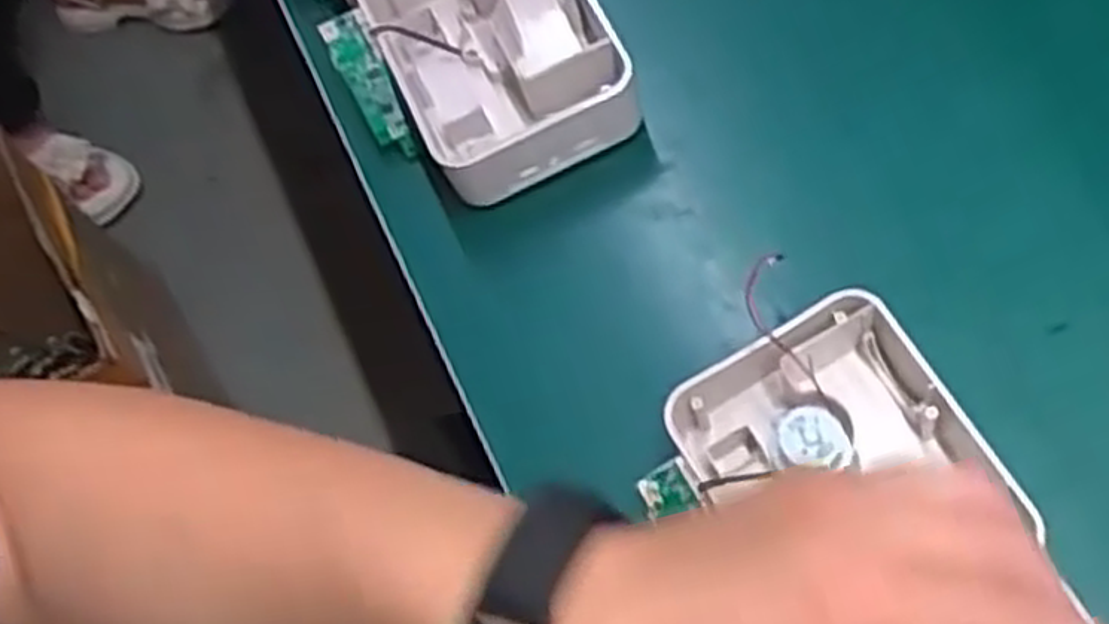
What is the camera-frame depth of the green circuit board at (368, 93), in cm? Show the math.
Opposite edges: (336, 16), (411, 159)
Real size across the line of sight ≈ 7.8 cm
Size in pixels = √((411 - 336)² + (159 - 16)²) = 161 px
Focal length ≈ 1120 px
Distance from the camera = focal length × real size / size in pixels = 1120 × 7.8 / 161 = 54.3 cm
